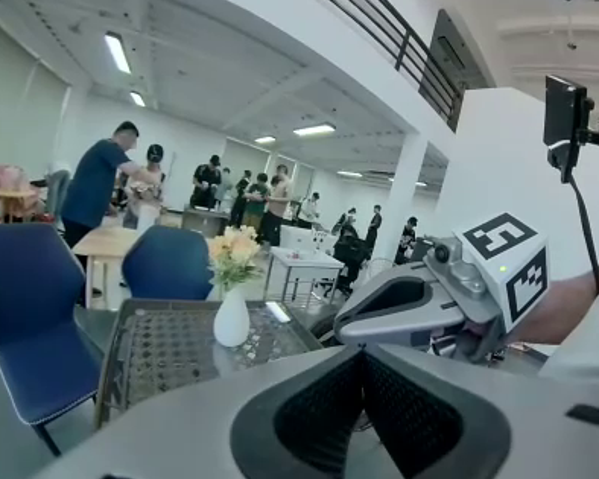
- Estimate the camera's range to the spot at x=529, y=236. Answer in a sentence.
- Measured from the camera, the spot at x=529, y=236 is 12.4 cm away.
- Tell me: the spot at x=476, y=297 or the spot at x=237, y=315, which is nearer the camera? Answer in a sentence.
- Between the spot at x=237, y=315 and the spot at x=476, y=297, the nearer to the camera turns out to be the spot at x=476, y=297.
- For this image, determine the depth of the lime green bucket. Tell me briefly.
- I can't see the lime green bucket here.
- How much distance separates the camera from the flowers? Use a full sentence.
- The camera's distance to the flowers comes out to 60.8 cm.
